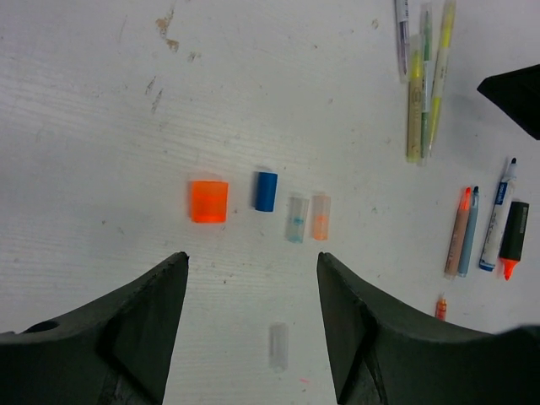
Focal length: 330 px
The gap from the gripper tips to the orange cap at <208, 194> is around 0.109 m.
The yellow pen at <417, 56> lies ahead of the gripper tips, along the gripper axis, by 0.236 m.
Aligning the TCP with the yellow pen at <417, 56> requires a shift to the right.
